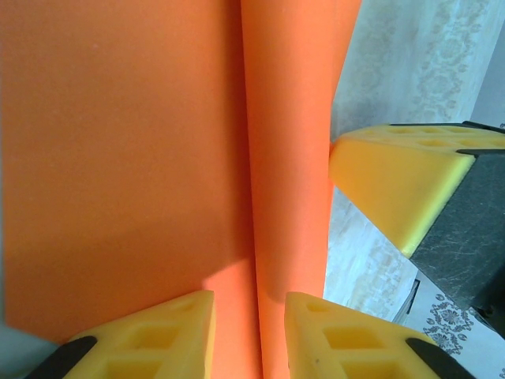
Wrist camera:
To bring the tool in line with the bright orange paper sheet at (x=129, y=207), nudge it left.
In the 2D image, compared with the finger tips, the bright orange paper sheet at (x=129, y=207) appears higher.
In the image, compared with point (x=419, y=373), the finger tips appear higher.
